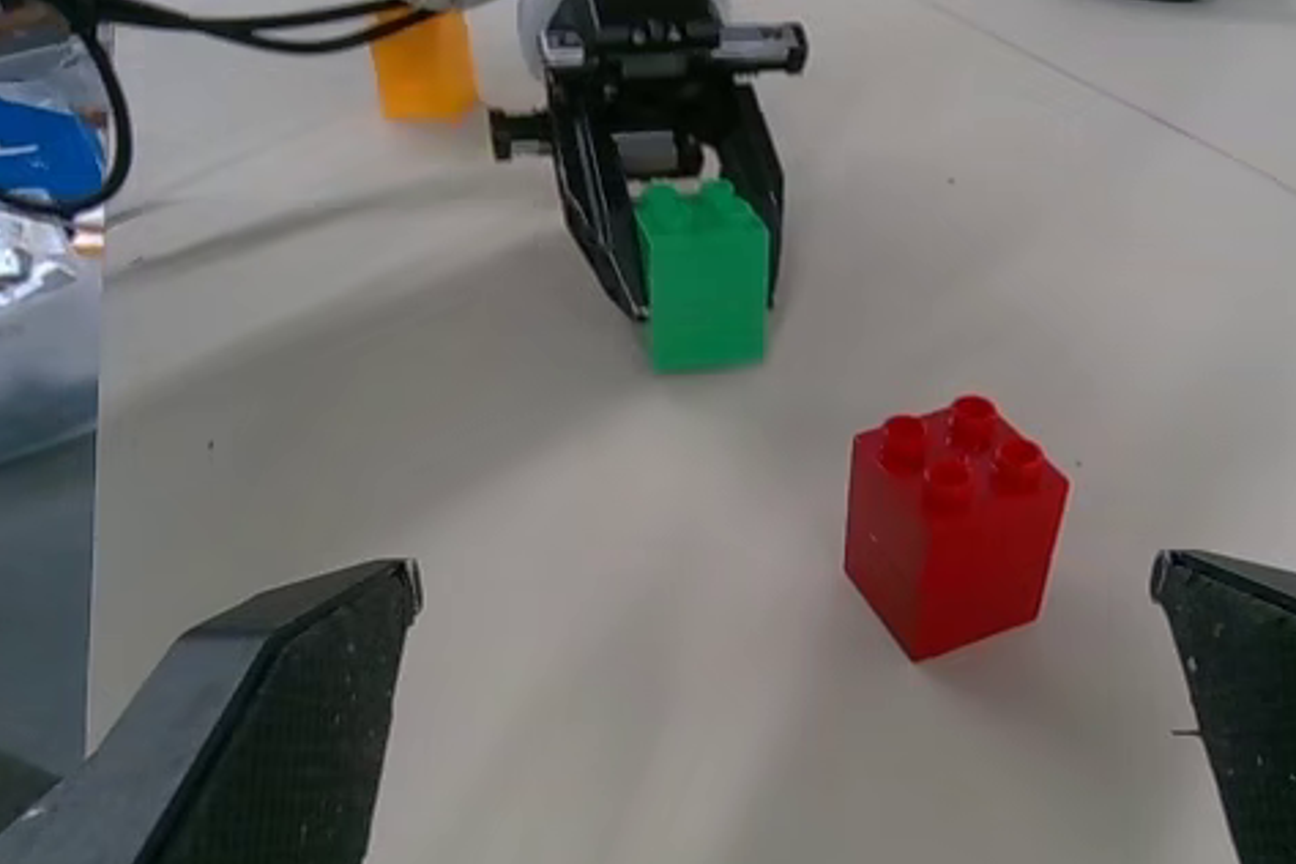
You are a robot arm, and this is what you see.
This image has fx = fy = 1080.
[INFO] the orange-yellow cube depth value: 42.6 centimeters
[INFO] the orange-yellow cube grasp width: 3.8 centimeters
